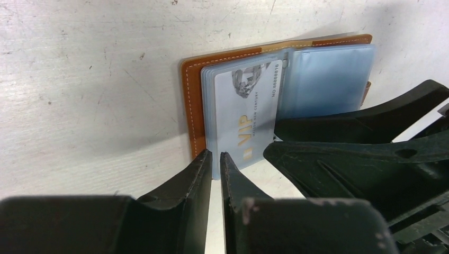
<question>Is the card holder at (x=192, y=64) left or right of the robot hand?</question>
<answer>Left</answer>
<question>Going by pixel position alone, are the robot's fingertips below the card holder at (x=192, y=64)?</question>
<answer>Yes</answer>
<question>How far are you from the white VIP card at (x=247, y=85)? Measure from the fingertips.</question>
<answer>0.051 m</answer>
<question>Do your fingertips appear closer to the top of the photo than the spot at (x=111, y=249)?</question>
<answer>Yes</answer>
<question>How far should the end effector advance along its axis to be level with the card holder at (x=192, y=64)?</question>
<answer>0.036 m</answer>
